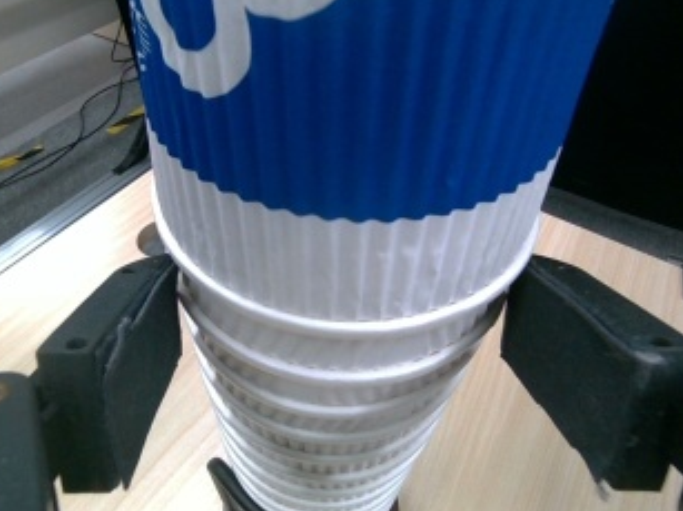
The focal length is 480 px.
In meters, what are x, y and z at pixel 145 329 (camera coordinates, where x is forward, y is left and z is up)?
(0.077, 0.033, -0.012)

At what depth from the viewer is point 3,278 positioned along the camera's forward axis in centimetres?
39.6

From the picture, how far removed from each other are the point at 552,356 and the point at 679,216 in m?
1.322

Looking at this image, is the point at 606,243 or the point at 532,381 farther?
the point at 606,243

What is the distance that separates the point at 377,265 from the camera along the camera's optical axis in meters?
0.063

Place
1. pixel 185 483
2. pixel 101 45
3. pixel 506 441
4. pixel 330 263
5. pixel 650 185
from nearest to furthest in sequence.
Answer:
pixel 330 263 < pixel 185 483 < pixel 506 441 < pixel 650 185 < pixel 101 45

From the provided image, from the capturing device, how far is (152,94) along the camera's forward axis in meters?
0.059

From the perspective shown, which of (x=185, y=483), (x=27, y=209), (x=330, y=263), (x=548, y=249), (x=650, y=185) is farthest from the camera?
(x=27, y=209)

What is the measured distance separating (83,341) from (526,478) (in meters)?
0.340

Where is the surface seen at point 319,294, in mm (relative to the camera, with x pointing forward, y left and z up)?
(65, 3, -5)

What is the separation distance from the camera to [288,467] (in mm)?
112

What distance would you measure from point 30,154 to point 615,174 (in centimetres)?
167.8

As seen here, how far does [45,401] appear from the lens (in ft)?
0.206

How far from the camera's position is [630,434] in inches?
2.85

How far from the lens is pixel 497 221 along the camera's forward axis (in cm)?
6.6

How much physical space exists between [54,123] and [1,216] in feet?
1.572

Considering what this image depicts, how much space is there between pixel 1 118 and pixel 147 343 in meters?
1.961

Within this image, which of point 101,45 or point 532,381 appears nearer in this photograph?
point 532,381

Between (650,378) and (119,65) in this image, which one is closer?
(650,378)

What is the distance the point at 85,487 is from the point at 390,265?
0.182ft

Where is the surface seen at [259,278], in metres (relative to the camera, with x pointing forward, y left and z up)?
(0.066, 0.012, -0.003)

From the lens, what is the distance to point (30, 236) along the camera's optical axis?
124.6 centimetres

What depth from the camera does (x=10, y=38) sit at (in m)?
1.449
